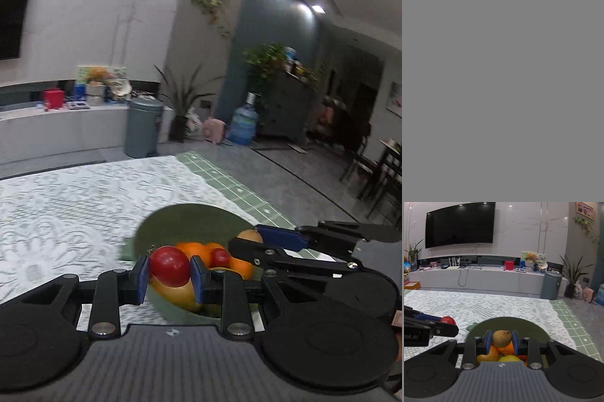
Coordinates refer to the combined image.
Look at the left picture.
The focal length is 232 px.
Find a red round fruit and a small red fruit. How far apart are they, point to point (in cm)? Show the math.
Red round fruit: pixel (170, 265), depth ~ 14.6 cm
Small red fruit: pixel (220, 256), depth ~ 31.3 cm
Difference in the image plane ~ 7.4 cm
Depth difference = 31.3 - 14.6 = 16.7 cm
Total distance = sqrt(difference in the image plane**2 + depth difference**2) = sqrt(7.4**2 + 16.7**2) = 18.3 cm
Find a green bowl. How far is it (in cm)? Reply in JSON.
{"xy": [190, 220], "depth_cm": 36.3}
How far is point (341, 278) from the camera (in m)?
0.10
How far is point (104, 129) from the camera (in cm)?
156.6
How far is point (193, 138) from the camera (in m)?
2.16
